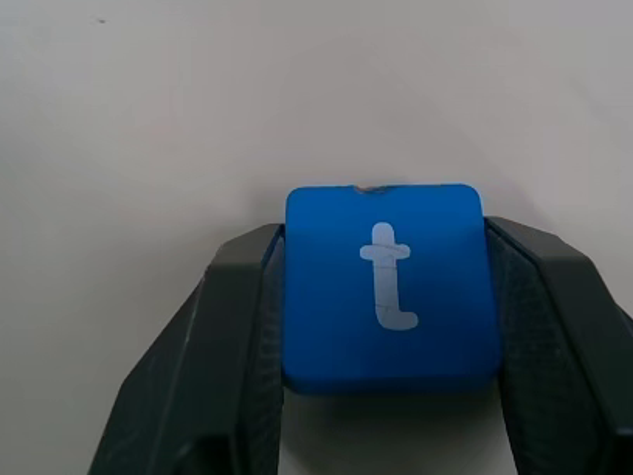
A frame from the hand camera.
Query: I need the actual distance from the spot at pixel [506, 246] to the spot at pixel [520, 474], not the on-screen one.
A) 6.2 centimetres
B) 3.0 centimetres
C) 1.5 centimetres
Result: B)
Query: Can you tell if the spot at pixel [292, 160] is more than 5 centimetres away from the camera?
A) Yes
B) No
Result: A)
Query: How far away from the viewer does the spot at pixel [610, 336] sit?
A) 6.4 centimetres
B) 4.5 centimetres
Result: A)
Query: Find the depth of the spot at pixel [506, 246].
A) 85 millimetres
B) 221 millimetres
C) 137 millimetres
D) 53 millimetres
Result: A)
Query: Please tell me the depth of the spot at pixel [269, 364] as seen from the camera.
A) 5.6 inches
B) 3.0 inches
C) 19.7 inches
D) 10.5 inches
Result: B)
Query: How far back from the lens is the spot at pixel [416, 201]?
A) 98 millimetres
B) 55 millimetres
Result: A)
